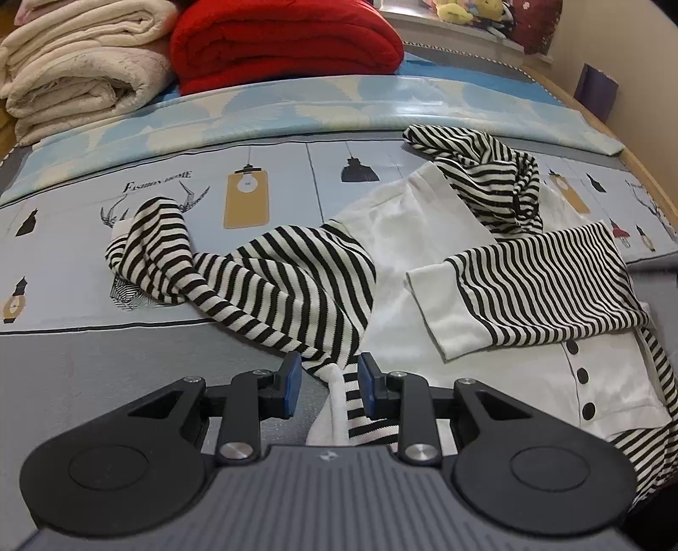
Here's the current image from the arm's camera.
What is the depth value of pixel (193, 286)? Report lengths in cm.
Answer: 28.3 centimetres.
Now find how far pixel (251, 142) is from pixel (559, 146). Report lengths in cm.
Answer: 74.9 centimetres.
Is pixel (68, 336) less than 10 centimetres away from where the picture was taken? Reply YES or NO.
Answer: NO.
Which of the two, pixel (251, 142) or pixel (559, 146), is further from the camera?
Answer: Pixel (559, 146).
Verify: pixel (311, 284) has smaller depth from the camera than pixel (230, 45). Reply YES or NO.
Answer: YES.
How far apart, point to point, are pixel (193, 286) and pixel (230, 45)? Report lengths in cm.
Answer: 59.1 centimetres.
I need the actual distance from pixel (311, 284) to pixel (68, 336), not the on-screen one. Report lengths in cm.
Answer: 29.9 centimetres.
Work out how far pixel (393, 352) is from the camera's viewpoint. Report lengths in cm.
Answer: 27.1 centimetres.
